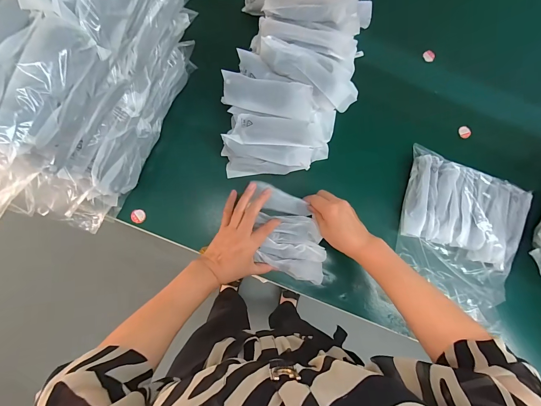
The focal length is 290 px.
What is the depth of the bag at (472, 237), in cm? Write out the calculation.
Edge pixels: (505, 180), (468, 313)
Real size: about 25.4 cm
Size in pixels = sqrt((505 - 468)^2 + (313 - 180)^2) = 138 px
Depth = focal length * real size / size in pixels = 290 * 25.4 / 138 = 53.4 cm
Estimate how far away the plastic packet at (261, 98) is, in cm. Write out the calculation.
Edge pixels: (223, 88), (312, 104)
Real size: about 14.9 cm
Size in pixels = sqrt((312 - 223)^2 + (104 - 88)^2) = 90 px
Depth = focal length * real size / size in pixels = 290 * 14.9 / 90 = 48.0 cm
